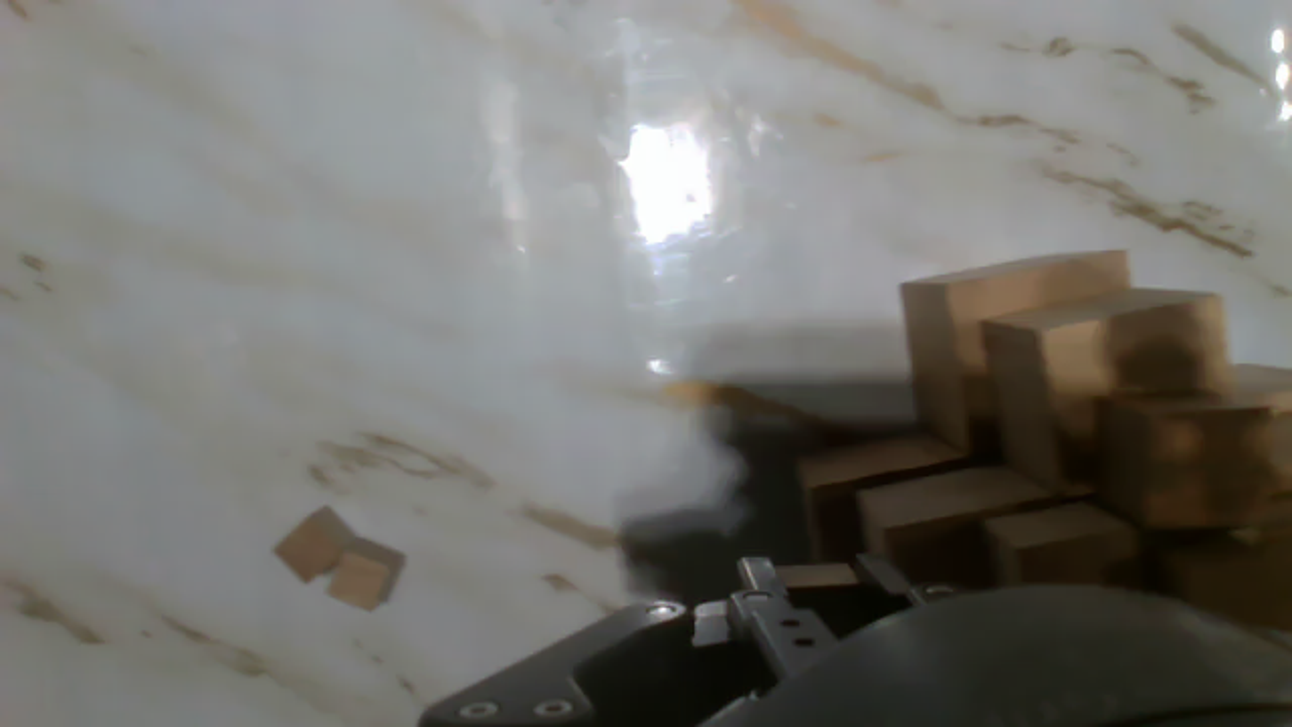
Prompt: Teleop here, how wide is the small tan block at (315, 542) so I can set the jaws? No need to be exact. Reply in plain English.
Response: The small tan block at (315, 542) has a width of 3 cm.

Prompt: What is the distance between the camera and the small tan block at (315, 542)? No need to be exact. Reply in plain English.
Response: From where the picture was taken, the small tan block at (315, 542) is about 38 cm away.

